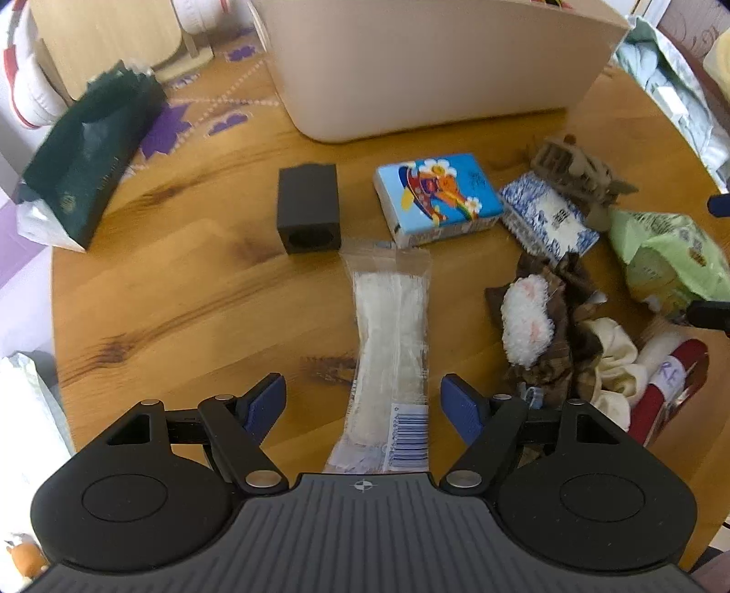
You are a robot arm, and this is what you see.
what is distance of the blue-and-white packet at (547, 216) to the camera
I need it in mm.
185 mm
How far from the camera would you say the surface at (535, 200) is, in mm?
189 mm
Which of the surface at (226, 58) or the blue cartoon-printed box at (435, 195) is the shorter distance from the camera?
the blue cartoon-printed box at (435, 195)
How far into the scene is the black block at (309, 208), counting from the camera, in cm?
16.7 cm
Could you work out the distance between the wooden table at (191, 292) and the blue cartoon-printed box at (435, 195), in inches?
5.9 in
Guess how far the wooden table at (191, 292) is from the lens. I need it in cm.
17.5 cm
